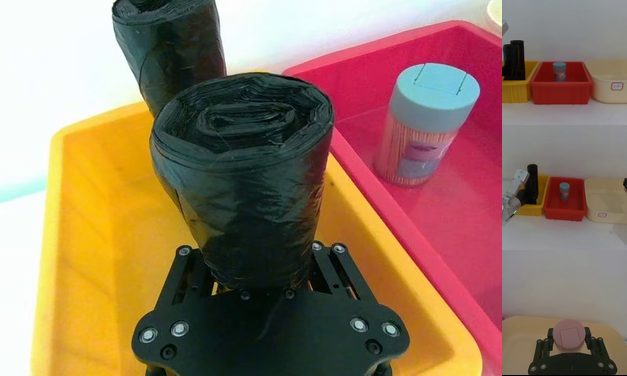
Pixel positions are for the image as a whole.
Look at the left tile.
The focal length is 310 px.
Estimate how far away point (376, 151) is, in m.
0.28
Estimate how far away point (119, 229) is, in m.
0.26
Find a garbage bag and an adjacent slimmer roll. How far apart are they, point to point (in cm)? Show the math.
Garbage bag: pixel (242, 180), depth: about 7.9 cm
Adjacent slimmer roll: pixel (168, 47), depth: about 13.2 cm
Difference in the image plane: about 6.7 cm
Depth difference = 13.2 - 7.9 = 5.3 cm
Total distance = sqrt(difference in the image plane^2 + depth difference^2) = sqrt(6.7^2 + 5.3^2) = 8.5 cm
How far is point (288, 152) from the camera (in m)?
0.08
